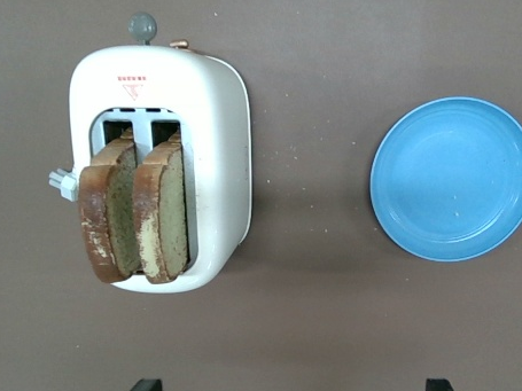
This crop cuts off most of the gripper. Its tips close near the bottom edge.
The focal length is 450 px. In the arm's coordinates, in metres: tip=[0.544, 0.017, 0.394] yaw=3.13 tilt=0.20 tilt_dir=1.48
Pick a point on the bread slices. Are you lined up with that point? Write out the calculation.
Bread slices: pixel (137, 210)
Spot straight below the gripper: (320, 177)
Error right in the picture ≈ -0.127 m
Error up in the picture ≈ 0.025 m (measured parallel to the ground, though from here the point appears below the landing spot)
Picture right, in the arm's axes = (cos(yaw), sin(yaw)) = (cos(3.13), sin(3.13)) = (-1.000, 0.012)
Picture up, in the arm's axes = (-sin(yaw), cos(yaw)) = (-0.012, -1.000)
Move = error right · picture right + error up · picture up = -0.127 · (-1.000, 0.012) + 0.025 · (-0.012, -1.000) = (0.127, -0.027) m
Goal = tip + move = (0.544, 0.017) + (0.127, -0.027) = (0.671, -0.010) m
Length of the move = √(0.127² + (-0.027)²) = 0.130 m
Lined up (within 0.02 m)? 0.130 ≥ 0.02, so no
